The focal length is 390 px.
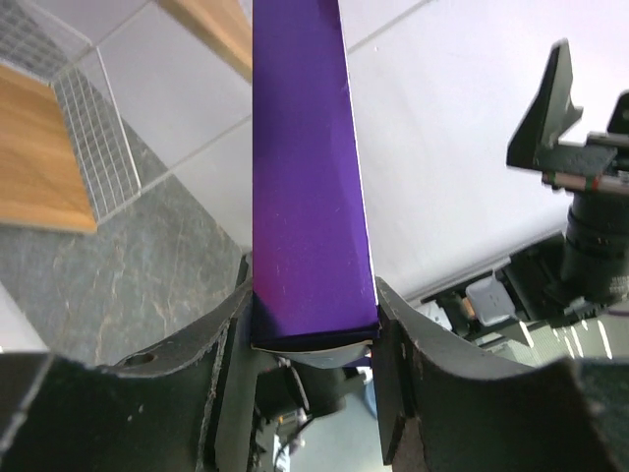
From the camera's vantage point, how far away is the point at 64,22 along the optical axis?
0.508 metres

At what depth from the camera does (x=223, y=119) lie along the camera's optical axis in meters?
0.602

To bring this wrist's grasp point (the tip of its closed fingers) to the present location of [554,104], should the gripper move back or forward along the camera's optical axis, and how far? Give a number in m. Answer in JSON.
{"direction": "forward", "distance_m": 0.109}

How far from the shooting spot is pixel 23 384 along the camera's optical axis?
33mm

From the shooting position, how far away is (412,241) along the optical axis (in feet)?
2.520

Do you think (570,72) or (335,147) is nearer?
(335,147)

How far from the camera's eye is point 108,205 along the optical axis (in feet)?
1.376

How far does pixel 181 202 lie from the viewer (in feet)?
1.967

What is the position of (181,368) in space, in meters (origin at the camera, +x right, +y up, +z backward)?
(-0.024, -0.022, -0.065)

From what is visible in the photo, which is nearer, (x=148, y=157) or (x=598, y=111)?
(x=148, y=157)

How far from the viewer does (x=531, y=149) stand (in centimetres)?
27.3

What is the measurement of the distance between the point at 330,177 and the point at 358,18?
0.508 metres

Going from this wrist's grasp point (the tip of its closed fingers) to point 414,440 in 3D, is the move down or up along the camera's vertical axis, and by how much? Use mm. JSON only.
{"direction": "down", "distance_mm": 23}

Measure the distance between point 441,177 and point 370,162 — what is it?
136 mm

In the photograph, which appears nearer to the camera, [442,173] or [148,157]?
[148,157]

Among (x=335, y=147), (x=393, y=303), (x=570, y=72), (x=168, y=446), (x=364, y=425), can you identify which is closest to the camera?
(x=168, y=446)

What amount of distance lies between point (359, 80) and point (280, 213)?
0.524 meters

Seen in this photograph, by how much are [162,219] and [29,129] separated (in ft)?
0.613

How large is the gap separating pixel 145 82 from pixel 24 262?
339 millimetres

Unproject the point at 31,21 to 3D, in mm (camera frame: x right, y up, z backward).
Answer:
(-361, 271, -478)

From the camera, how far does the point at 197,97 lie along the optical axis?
580mm

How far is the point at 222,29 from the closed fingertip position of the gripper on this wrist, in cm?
21.5

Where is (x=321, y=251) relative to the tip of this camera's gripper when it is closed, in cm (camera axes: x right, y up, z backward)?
(0.2, 1.4, 2.8)

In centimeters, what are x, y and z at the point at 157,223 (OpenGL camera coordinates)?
(-22.1, 1.9, -52.2)

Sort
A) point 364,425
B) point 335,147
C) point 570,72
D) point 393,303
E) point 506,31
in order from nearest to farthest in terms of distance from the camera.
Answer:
point 393,303 < point 335,147 < point 570,72 < point 506,31 < point 364,425

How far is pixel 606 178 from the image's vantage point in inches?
10.29

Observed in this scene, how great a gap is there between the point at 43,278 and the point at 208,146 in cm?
34.2
